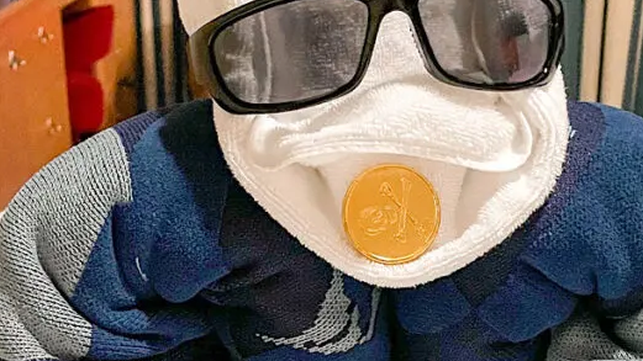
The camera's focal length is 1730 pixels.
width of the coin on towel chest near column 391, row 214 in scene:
4 centimeters
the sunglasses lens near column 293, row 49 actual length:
6 centimeters
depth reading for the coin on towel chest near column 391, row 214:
65 centimeters
